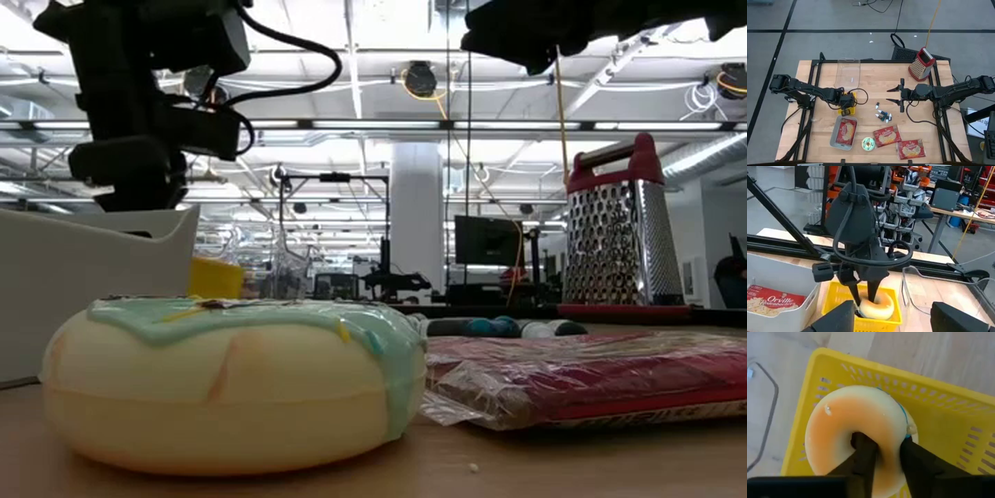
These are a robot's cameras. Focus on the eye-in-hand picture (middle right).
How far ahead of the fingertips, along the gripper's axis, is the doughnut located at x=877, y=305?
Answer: Approximately 26.3 centimeters
